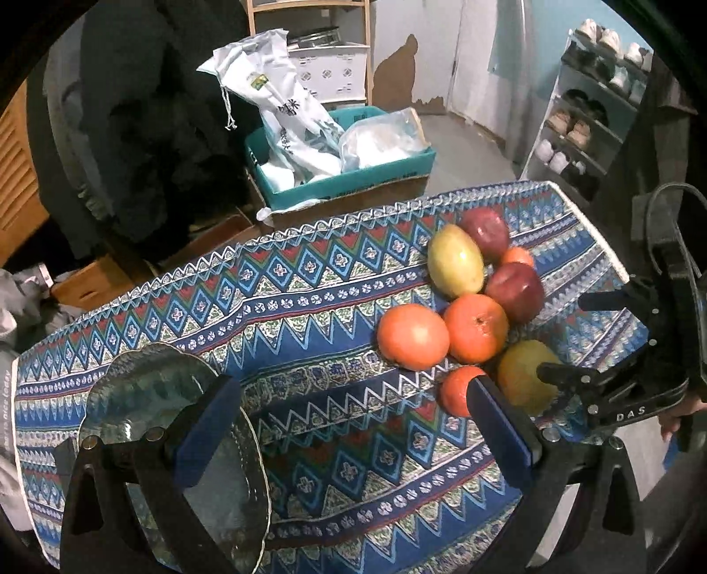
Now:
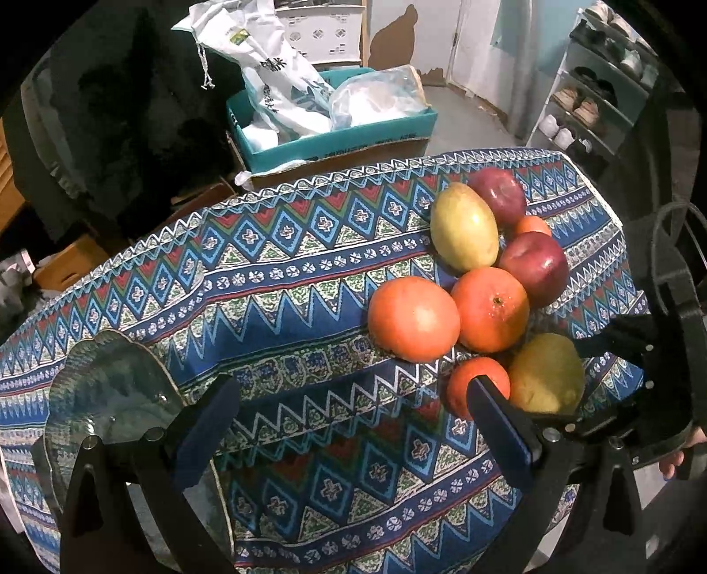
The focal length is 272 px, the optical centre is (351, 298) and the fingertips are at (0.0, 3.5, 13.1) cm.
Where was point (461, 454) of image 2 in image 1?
[454, 445]
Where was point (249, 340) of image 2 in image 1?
[283, 353]
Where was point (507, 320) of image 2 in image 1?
[489, 336]
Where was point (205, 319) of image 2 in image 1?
[245, 336]
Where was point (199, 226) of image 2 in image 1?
[233, 259]
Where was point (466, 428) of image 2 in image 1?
[458, 424]
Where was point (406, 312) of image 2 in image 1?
[407, 331]
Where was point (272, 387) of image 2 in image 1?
[302, 390]
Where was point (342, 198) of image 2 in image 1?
[354, 238]
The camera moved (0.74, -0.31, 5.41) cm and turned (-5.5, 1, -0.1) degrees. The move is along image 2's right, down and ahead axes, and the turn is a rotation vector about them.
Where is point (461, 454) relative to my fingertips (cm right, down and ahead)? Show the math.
Match in image 1: (454, 445)
Lens distortion: large, but it mostly cancels out here
With the camera's turn undone = (454, 445) rotated by (5.5, -1, 0.1) degrees = (444, 412)
Parallax in y = 412 - 454 = -42 px
Pixels from centre = 412 - 298 = 114 px
Depth = (focal length × move down - pixels from centre × move ahead) / parallax = (272 × (-0.31) - 114 × 5.41) / (-42) = (-84.32 - 616.74) / (-42) = -701.06 / (-42) = 16.7 cm
Right of the camera ≈ 8.2 cm
Down from the camera ≈ 11.7 cm
From the fingertips = (right, down, depth) - fingertips = (8.2, 11.7, 16.7) - (0.0, 3.5, 13.1) = (8.2, 8.2, 3.6) cm
Between the fingers? no
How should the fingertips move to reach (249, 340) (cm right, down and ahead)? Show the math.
Match in image 1: (283, 353)
Lens distortion: too large to triangulate
Estimated depth ≈ 18.1 cm
Right of the camera ≈ -7.2 cm
Down from the camera ≈ 3.0 cm
From the fingertips = (right, down, depth) - fingertips = (-7.2, 3.0, 18.1) - (0.0, 3.5, 13.1) = (-7.2, -0.5, 5.0) cm
Between the fingers? no
